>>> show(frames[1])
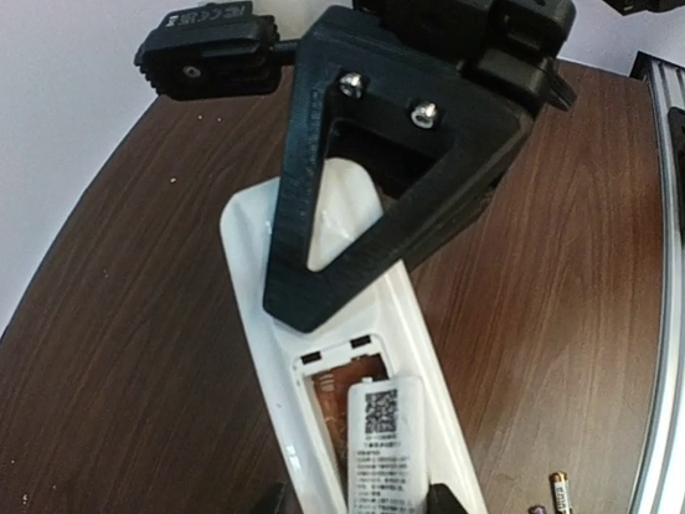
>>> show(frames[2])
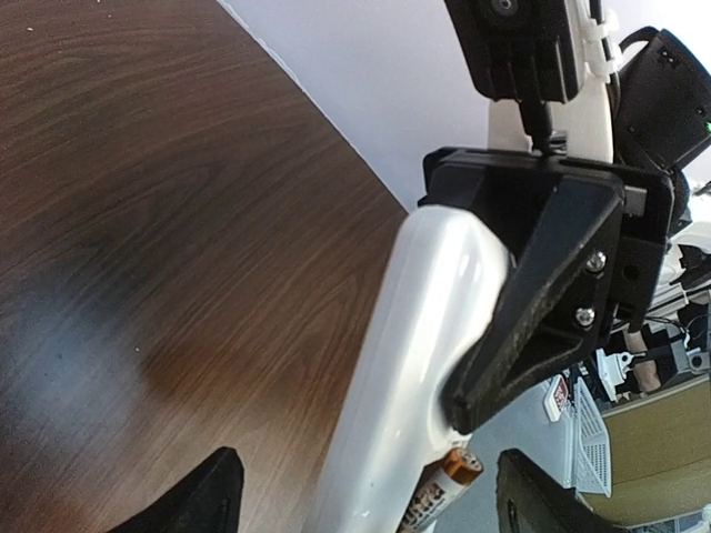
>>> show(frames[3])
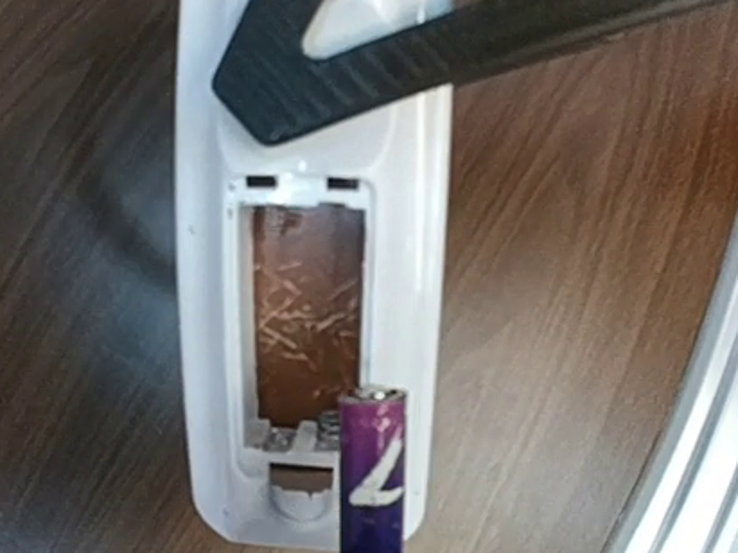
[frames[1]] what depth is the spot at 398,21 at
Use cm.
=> 9.6 cm
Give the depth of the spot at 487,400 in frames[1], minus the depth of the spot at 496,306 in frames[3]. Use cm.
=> 6.9 cm
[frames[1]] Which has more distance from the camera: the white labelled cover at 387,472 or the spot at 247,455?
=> The spot at 247,455
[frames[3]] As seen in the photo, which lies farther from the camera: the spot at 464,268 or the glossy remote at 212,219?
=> The spot at 464,268
